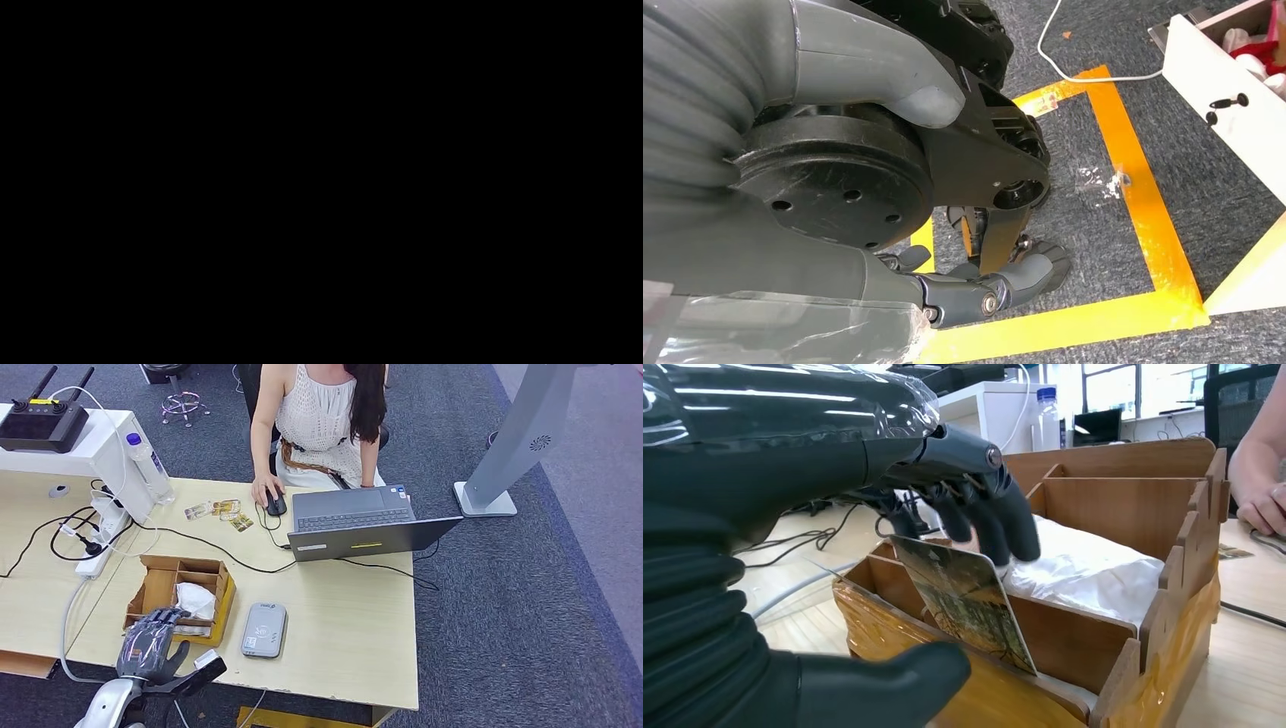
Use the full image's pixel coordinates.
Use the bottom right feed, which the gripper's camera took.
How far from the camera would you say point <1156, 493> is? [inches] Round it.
approx. 7 in
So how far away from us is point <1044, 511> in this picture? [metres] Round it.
approx. 0.23 m
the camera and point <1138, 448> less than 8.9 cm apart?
no
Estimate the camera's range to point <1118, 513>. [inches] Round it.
approx. 8 in
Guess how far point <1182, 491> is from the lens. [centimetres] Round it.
approx. 17 cm
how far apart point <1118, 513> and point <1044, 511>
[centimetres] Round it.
approx. 5 cm
